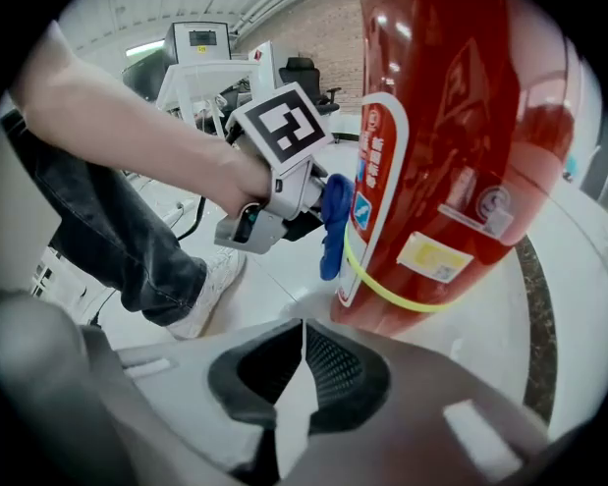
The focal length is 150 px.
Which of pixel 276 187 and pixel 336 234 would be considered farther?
pixel 336 234

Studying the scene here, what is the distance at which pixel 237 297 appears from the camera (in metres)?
0.32

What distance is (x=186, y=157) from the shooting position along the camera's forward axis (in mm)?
104

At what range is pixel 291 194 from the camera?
5.04 inches

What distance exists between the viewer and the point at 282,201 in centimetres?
12.8

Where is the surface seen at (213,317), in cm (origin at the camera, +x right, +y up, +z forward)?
(-20.7, -17.0, 28.6)

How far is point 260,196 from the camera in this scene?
141 mm

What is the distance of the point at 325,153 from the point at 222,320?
136.1 centimetres

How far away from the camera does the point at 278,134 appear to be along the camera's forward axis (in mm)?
103

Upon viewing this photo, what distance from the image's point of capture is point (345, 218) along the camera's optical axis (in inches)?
5.94

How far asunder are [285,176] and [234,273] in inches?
12.29

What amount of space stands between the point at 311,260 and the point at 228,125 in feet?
1.04

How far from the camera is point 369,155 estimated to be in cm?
7.8

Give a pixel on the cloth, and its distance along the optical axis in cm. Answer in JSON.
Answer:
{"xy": [334, 225], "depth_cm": 15.7}

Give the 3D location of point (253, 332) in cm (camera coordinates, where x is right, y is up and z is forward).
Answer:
(-3.0, -5.4, 7.9)

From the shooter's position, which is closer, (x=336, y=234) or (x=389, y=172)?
(x=389, y=172)

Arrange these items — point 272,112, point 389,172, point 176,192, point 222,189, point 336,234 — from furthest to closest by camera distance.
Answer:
point 176,192 > point 336,234 > point 222,189 > point 272,112 > point 389,172

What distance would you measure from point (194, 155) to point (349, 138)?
89.22 inches

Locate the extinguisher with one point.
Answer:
[442,142]
